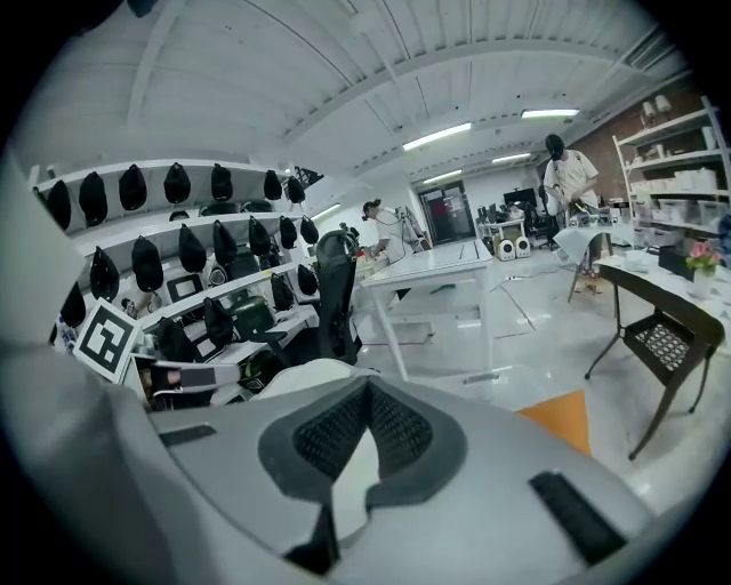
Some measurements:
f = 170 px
- distance from pixel 351,207 to pixel 382,163? I need it in meters. Return JSON.
- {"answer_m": 1.77}
- Need depth of pixel 382,163 from the camera. I need it in meters. Return JSON.
- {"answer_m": 3.31}
- What's the camera's distance to pixel 418,370? I need it in meters. Return JSON.
- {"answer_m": 1.21}
- Let me know the depth of pixel 351,207. I need it in meters. Return JSON.
- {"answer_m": 4.84}
